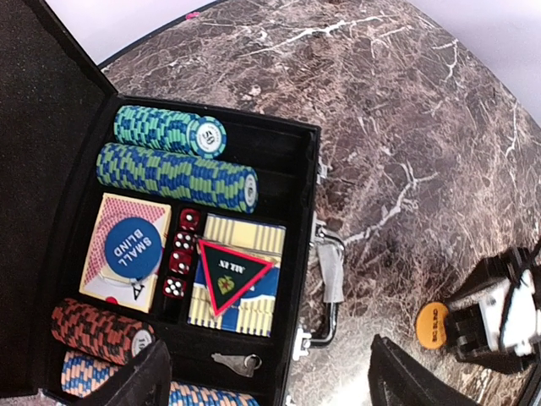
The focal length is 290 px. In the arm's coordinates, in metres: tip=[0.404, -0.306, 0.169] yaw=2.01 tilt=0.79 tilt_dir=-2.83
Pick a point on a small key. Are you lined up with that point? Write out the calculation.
Small key: at (243, 365)
Spot straight below the gripper: (248, 331)
Gap right in the image: about -0.004 m
Gap up in the image: about -0.031 m
Image right, in the arm's axes = (cos(yaw), sin(yaw)) = (cos(2.01), sin(2.01)) = (-0.425, 0.905)
Image up, in the arm's axes = (-sin(yaw), cos(yaw)) = (-0.905, -0.425)
Move = gap right * image right + gap up * image up = -0.004 * (-0.425, 0.905) + (-0.031) * (-0.905, -0.425) = (0.030, 0.010) m
New position = tip + move = (0.404, -0.306) + (0.030, 0.010) = (0.434, -0.296) m
Length of the move = sqrt(0.030^2 + 0.010^2) = 0.032 m
Lined up (within 0.02 m)? 0.032 >= 0.02, so no
